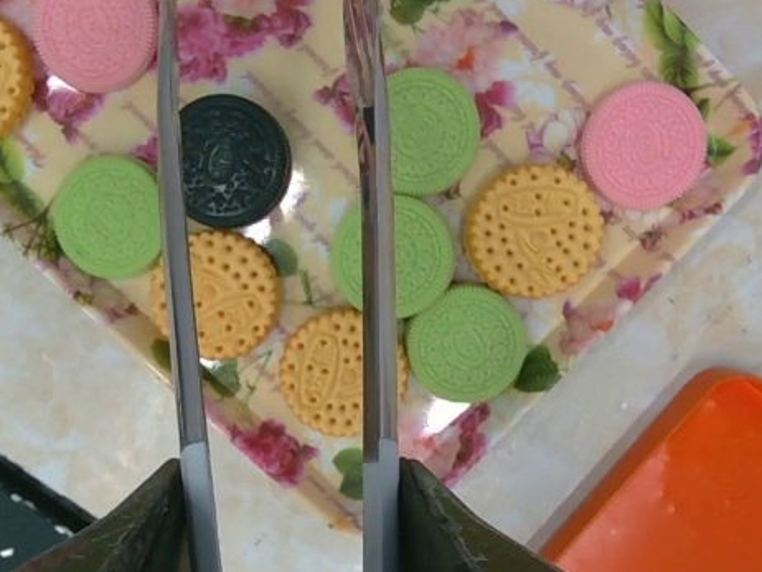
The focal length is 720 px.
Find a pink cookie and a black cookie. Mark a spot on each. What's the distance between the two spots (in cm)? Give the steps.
Pink cookie: pixel (644, 127), depth ≈ 25.2 cm
Black cookie: pixel (236, 155), depth ≈ 25.1 cm
Offset across the image ≈ 14.5 cm
Depth offset = 25.2 - 25.1 = 0.1 cm
Distance = √(offset across the image² + depth offset²) = √(14.5² + 0.1²) = 14.5 cm
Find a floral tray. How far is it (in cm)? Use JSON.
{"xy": [541, 40], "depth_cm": 25.6}
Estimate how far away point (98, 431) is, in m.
0.286
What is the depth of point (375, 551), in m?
0.126
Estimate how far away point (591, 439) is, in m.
0.281
